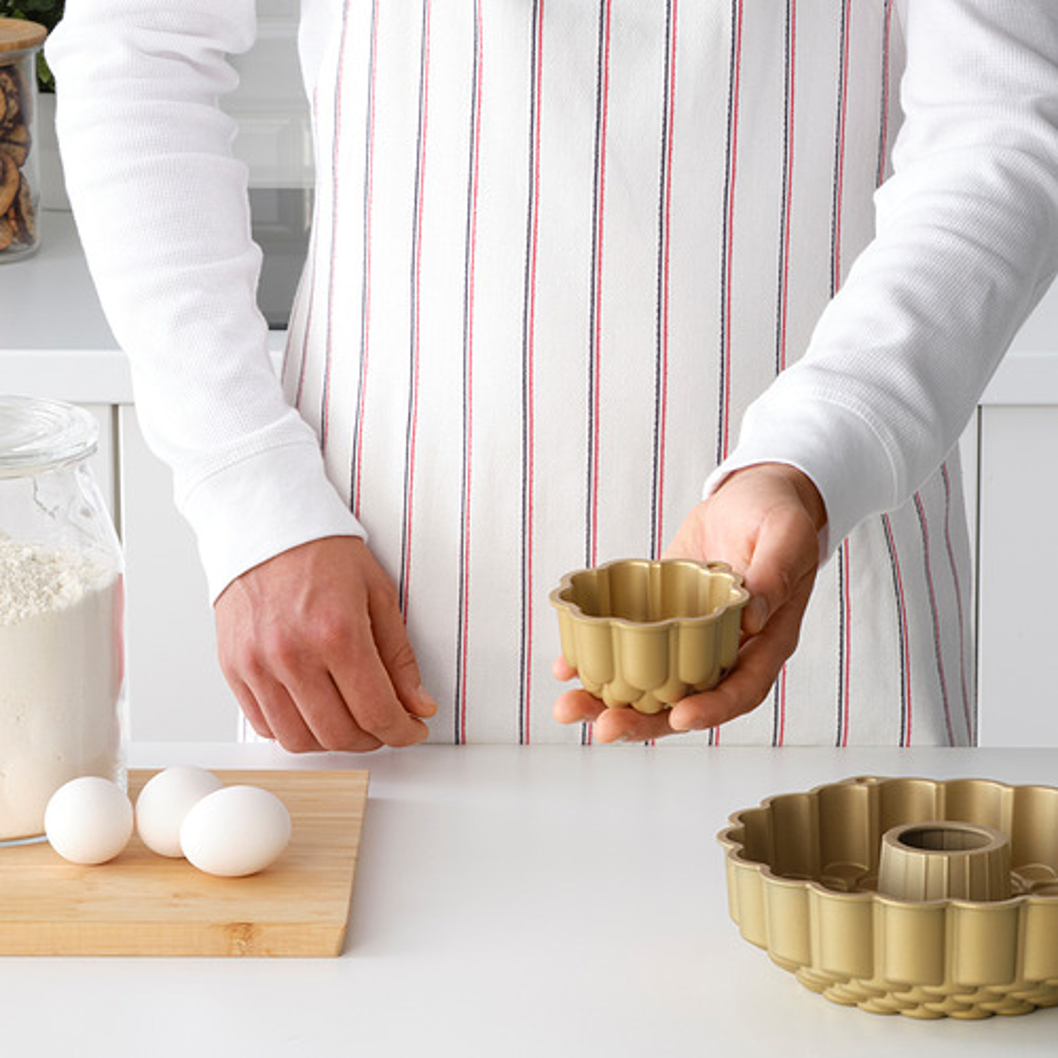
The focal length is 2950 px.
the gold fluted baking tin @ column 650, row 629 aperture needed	0.09 meters
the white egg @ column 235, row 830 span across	0.04 meters
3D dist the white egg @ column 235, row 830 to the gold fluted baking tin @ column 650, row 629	0.23 meters
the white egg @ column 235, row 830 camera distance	1.48 meters
